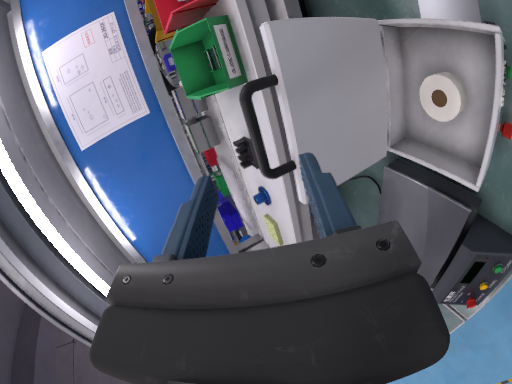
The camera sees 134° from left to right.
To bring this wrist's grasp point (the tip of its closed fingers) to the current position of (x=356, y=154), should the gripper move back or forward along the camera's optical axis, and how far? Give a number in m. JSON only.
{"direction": "forward", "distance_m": 0.127}

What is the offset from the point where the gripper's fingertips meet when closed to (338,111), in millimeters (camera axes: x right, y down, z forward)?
(97, -84, 81)

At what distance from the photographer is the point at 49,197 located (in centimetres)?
45.2

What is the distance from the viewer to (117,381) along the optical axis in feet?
7.933

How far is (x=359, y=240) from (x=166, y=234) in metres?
0.681

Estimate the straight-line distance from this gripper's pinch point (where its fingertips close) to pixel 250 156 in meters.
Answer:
0.358

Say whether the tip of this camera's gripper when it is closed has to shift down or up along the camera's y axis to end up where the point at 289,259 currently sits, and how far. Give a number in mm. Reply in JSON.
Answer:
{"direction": "down", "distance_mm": 31}

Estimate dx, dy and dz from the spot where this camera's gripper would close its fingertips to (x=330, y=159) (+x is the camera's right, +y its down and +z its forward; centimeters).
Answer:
(9.3, -3.0, 10.9)

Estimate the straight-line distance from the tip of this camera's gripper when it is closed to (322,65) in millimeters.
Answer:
150

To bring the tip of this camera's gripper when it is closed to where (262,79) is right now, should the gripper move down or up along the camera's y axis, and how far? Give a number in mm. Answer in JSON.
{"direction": "up", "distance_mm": 95}

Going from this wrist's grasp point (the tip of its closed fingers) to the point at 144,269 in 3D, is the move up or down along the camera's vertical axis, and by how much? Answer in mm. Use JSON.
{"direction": "down", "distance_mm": 41}

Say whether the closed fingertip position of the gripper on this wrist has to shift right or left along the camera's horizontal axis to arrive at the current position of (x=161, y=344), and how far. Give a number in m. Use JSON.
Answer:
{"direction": "left", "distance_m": 0.027}

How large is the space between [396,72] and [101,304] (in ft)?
2.658

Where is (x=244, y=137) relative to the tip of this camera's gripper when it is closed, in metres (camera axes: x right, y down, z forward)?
(-0.027, -0.116, 0.346)

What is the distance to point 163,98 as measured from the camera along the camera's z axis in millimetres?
479

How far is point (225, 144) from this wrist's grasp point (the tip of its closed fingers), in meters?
0.599

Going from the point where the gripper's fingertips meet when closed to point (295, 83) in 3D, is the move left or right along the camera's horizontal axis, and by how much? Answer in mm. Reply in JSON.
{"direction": "right", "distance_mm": 39}

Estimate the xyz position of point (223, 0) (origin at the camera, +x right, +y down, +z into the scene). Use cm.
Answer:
(-5.4, -32.1, 26.6)

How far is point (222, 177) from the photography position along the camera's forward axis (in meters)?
3.208

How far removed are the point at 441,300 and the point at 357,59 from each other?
616mm
